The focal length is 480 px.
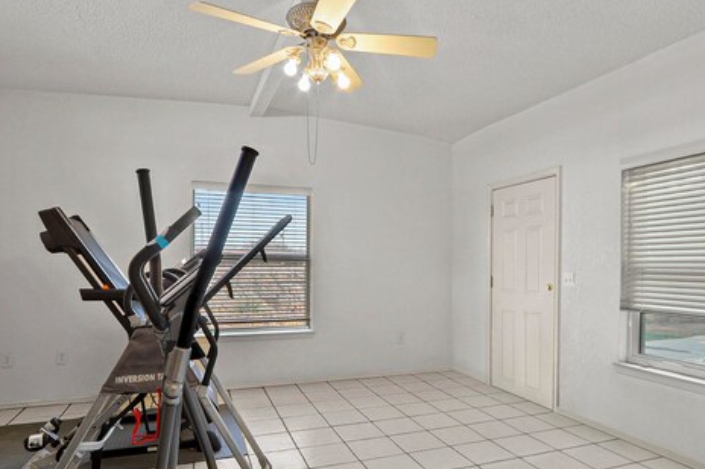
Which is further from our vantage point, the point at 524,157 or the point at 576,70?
the point at 524,157

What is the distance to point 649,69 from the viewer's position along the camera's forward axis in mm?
3297

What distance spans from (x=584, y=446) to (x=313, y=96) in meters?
3.69

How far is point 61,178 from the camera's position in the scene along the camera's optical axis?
4.45 m

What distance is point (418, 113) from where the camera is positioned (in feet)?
15.7

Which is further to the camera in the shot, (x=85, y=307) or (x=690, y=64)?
(x=85, y=307)

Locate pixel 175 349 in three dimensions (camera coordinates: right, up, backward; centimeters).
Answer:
(-59, -39, -160)

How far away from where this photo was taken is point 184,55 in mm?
3676

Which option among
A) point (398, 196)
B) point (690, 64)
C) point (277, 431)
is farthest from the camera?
point (398, 196)

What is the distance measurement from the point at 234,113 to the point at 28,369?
2991mm

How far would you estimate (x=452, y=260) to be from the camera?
5661 millimetres

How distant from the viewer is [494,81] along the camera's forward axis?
3.88 metres

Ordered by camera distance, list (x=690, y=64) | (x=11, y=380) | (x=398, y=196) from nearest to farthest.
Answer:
1. (x=690, y=64)
2. (x=11, y=380)
3. (x=398, y=196)

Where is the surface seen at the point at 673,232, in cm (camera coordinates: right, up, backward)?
(214, 1, -308)

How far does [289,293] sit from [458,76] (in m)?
2.68

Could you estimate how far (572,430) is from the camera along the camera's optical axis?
11.5 ft

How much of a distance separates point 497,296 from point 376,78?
2467 mm

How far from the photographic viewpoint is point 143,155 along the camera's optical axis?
4654 mm

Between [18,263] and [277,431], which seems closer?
[277,431]

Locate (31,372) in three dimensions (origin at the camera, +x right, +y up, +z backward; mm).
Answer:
(-2806, -1221, -4263)

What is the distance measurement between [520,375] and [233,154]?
3.55 metres

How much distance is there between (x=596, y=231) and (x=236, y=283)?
3326 mm

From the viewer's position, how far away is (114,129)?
15.1 ft
